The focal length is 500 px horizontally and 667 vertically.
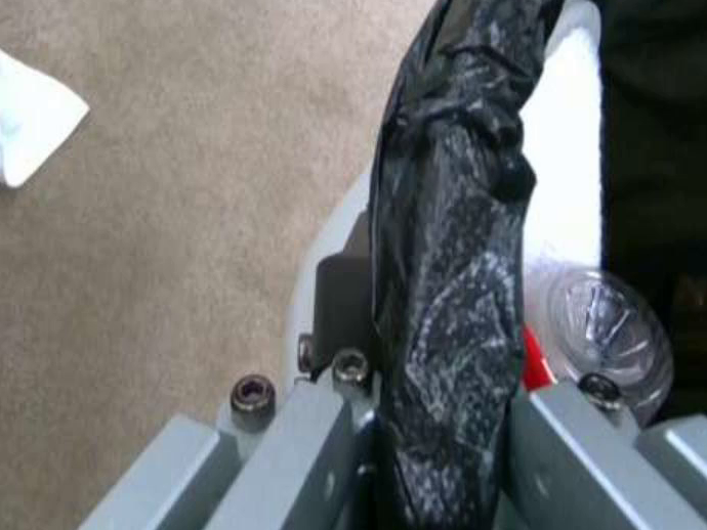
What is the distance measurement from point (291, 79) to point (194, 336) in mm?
309

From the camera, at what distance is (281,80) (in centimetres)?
66.7

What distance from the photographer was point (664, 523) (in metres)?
0.065

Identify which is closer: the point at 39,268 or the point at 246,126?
the point at 39,268

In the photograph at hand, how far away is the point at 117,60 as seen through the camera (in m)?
0.560

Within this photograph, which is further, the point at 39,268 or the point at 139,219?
the point at 139,219

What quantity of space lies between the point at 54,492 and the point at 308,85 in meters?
0.471

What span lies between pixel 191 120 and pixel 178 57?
6.8 centimetres

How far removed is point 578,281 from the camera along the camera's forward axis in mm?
189

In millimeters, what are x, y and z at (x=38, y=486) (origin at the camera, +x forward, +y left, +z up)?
(406, 258, -136)

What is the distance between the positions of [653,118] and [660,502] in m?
0.166

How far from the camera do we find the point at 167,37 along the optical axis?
0.602 m

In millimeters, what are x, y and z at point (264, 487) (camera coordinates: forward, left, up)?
(70, 12, -23)

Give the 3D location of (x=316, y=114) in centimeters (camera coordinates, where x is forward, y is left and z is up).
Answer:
(68.3, 5.1, 15.6)

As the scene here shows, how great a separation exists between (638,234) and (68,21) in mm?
585

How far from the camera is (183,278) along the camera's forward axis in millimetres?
517

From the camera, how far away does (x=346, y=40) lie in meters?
0.762

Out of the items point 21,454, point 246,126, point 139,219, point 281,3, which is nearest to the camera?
point 21,454

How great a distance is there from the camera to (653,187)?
0.695 ft

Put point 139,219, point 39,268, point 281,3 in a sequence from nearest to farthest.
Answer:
point 39,268, point 139,219, point 281,3

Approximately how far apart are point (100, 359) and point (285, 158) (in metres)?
0.281

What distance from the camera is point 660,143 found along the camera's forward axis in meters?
0.203

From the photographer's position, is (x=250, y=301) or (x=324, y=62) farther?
(x=324, y=62)
